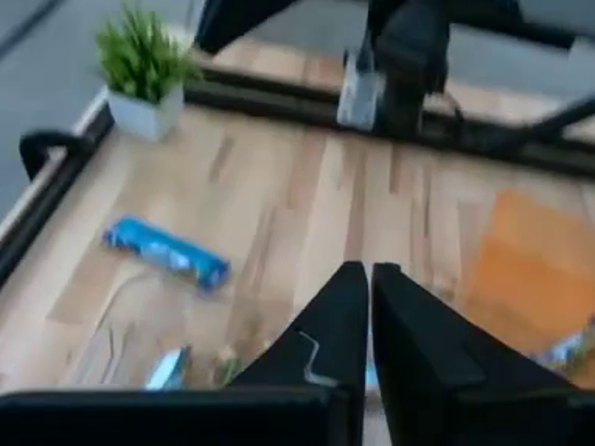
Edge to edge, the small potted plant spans 13 cm.
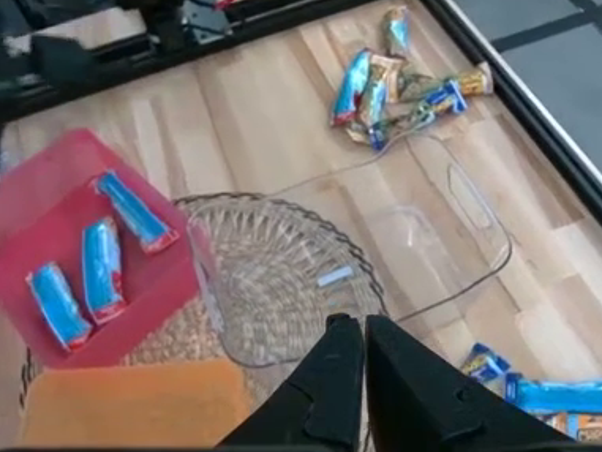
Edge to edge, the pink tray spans 19 cm.
